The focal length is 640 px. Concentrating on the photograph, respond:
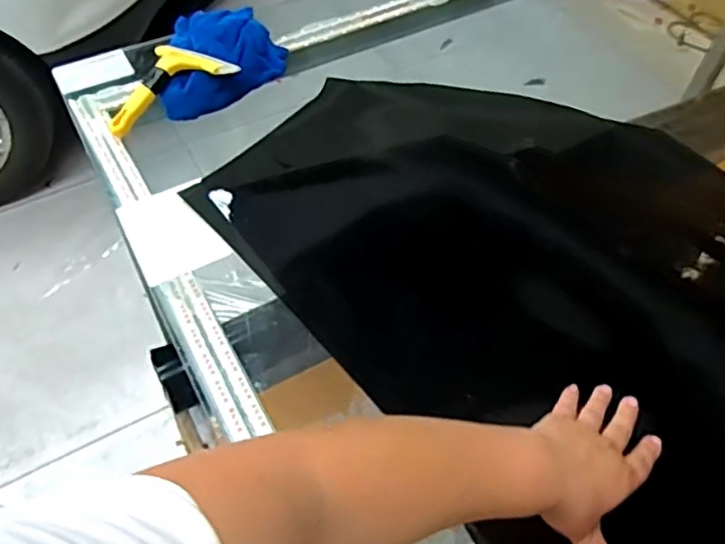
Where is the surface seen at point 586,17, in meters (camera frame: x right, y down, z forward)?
(0.844, -0.964, 2.428)

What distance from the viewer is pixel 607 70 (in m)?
2.398

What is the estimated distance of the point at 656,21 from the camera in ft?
7.874

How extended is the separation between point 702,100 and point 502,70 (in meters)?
0.791

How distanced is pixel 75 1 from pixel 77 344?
830mm

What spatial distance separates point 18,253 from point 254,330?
1.004m

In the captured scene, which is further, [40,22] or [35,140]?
[35,140]

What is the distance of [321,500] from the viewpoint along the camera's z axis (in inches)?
12.84

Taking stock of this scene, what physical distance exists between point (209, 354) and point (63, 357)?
44.38 inches

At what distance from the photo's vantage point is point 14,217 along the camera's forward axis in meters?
1.741

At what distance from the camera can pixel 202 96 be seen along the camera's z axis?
0.747 m

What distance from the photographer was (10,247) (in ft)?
5.533

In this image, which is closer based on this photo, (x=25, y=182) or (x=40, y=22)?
(x=40, y=22)

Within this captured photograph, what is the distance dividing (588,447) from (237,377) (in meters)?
0.292

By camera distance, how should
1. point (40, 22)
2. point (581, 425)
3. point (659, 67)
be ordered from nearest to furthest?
point (581, 425) < point (40, 22) < point (659, 67)

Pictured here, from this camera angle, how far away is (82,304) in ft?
5.315

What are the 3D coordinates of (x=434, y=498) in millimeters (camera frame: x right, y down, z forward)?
(40, 129, 379)

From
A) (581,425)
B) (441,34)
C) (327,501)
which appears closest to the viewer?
(327,501)

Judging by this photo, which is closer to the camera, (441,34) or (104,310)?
(104,310)

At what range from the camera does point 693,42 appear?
7.857 feet

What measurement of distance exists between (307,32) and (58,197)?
1180 mm

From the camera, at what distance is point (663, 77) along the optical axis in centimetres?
244.8

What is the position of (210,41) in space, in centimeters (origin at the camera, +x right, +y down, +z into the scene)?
(-18.7, -28.3, 76.8)
